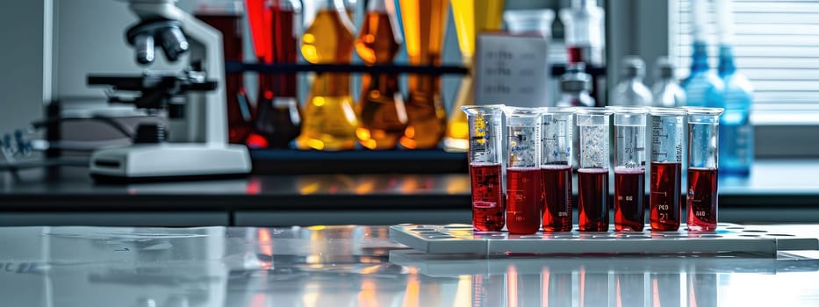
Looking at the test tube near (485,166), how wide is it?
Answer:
0.03 meters
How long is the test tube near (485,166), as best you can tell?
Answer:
0.12 meters
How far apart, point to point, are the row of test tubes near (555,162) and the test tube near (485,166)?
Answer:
0.06 meters
